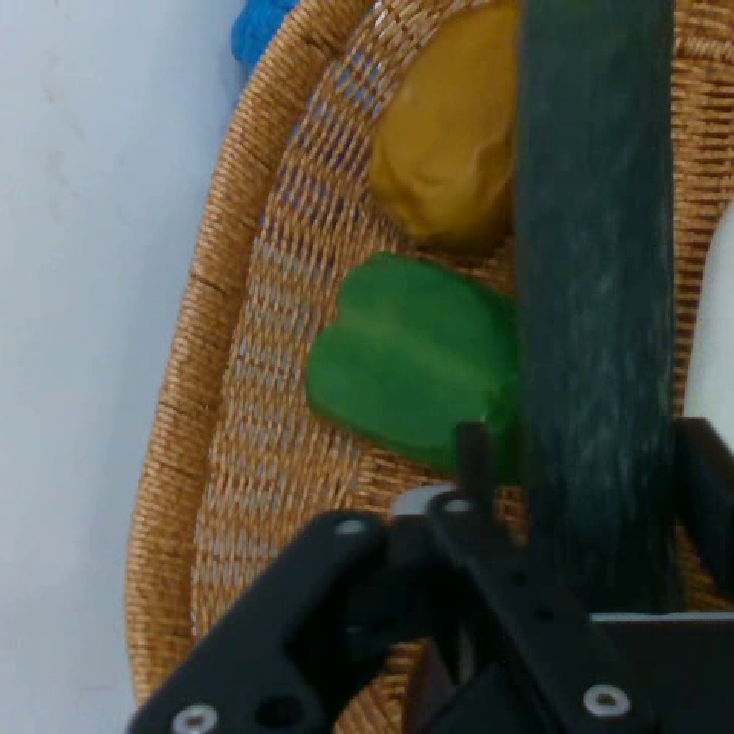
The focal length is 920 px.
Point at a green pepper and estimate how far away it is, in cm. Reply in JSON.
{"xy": [409, 369], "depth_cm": 28.8}
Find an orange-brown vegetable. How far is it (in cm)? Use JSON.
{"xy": [441, 144], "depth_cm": 31.5}
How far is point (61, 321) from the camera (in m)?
0.445
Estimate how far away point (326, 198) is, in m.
0.359
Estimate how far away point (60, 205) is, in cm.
45.1
